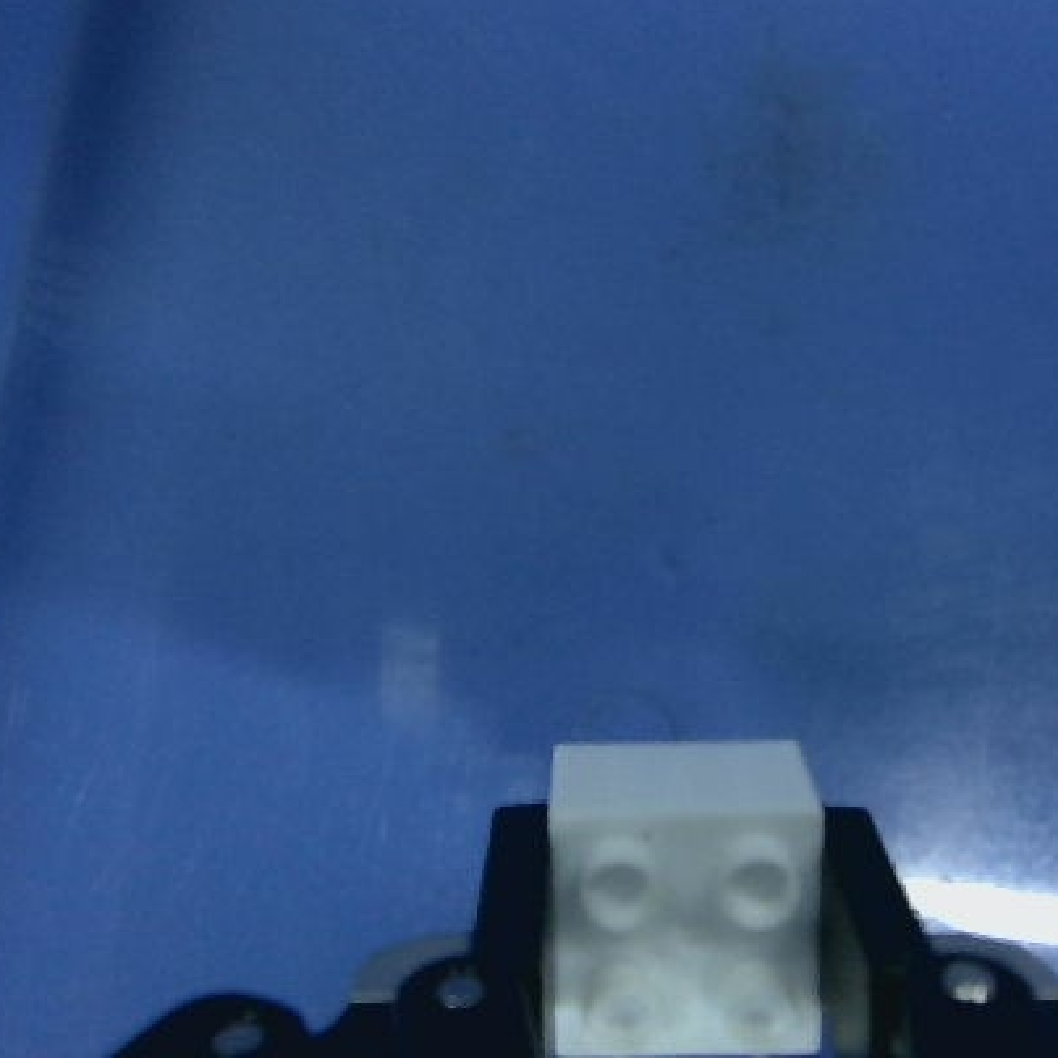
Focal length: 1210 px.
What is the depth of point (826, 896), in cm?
14.4
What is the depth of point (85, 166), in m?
0.18
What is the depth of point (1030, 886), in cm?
18.8
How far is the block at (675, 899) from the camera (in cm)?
13.7
